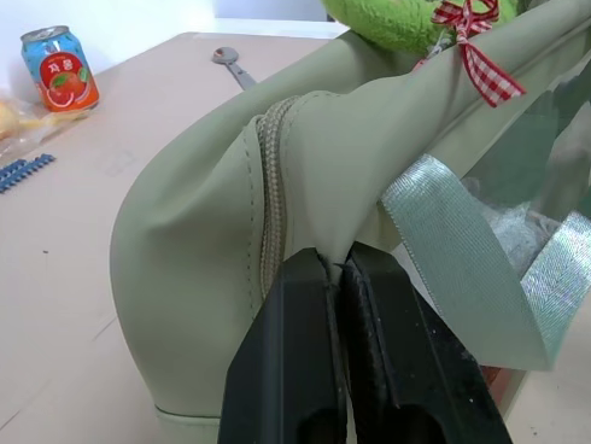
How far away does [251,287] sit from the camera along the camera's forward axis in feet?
0.387

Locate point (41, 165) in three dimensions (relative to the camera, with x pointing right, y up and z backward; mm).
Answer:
(-242, 54, -447)

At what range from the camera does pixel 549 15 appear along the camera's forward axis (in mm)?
145

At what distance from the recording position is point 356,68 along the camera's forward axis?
16.2 cm

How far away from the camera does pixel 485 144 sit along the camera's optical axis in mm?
128

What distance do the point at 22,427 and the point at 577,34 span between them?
28.0 centimetres

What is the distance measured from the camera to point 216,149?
120 mm

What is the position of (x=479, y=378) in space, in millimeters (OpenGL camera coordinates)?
(24, -21, -62)

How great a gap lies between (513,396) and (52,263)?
29.1 cm

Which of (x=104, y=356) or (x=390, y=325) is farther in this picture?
(x=104, y=356)

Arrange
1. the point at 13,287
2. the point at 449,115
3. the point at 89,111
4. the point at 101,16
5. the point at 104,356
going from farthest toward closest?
the point at 101,16
the point at 89,111
the point at 13,287
the point at 104,356
the point at 449,115

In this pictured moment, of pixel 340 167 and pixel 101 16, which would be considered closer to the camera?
pixel 340 167

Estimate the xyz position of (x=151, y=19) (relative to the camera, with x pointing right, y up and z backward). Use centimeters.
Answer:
(-22.2, 31.3, -73.3)

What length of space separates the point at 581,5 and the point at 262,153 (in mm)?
120

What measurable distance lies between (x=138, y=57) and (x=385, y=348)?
742 mm

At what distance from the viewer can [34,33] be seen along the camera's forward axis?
1.726 feet

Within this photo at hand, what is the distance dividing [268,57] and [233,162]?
1.849 feet

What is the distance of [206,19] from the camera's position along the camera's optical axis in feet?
2.739

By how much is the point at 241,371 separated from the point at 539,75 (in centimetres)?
13.4

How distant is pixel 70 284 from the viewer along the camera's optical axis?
0.300 m

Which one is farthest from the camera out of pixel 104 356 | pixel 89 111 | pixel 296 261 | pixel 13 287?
pixel 89 111

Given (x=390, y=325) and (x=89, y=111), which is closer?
(x=390, y=325)

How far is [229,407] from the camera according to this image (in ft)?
0.202
